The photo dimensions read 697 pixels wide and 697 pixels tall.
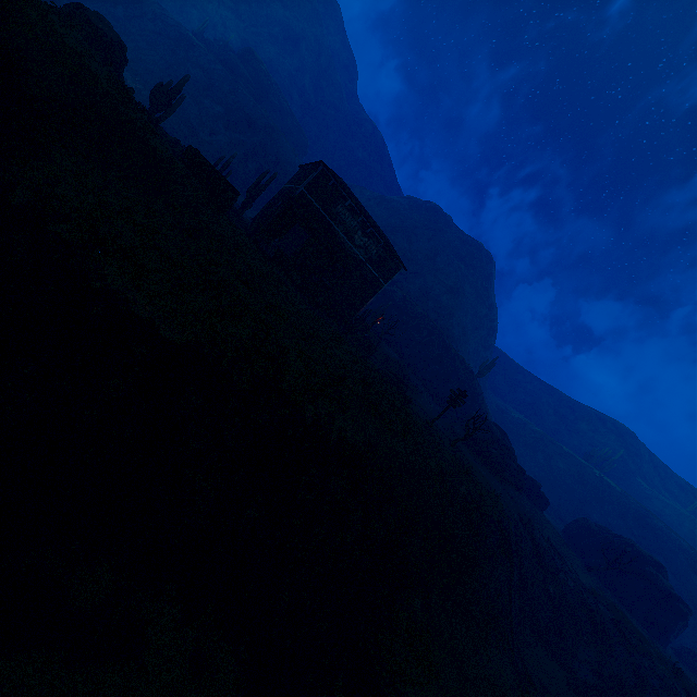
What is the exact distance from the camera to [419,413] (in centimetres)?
2530

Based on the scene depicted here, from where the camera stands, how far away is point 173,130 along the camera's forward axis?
41.9m

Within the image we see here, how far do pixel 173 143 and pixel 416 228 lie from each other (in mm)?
47222

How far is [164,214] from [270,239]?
9.21 meters

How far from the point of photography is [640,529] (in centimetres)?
5006

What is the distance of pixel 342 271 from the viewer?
2723 cm

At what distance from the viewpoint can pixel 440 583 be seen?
1522 centimetres

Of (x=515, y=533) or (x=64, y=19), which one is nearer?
(x=64, y=19)

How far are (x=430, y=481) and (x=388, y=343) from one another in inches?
1057

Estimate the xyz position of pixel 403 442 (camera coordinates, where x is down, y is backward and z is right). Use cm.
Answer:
(474, -1753, 277)

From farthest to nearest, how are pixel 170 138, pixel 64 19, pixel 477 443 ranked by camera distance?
pixel 477 443, pixel 170 138, pixel 64 19

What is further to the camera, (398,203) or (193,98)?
(398,203)

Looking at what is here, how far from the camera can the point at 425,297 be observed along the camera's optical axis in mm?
55656

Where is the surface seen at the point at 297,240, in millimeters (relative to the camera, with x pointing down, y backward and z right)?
(-10251, -32969, -4791)

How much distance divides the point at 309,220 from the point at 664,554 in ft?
208

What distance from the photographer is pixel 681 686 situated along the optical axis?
22.8m

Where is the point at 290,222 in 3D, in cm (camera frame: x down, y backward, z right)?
(-889, -2462, -412)

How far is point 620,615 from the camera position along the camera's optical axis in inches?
1023

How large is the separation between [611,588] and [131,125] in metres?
49.3

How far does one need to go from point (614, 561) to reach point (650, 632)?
7.18 meters

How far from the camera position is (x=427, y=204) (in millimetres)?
73312

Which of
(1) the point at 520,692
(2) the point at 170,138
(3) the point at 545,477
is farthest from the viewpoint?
(3) the point at 545,477

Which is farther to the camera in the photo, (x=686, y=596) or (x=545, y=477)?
(x=545, y=477)
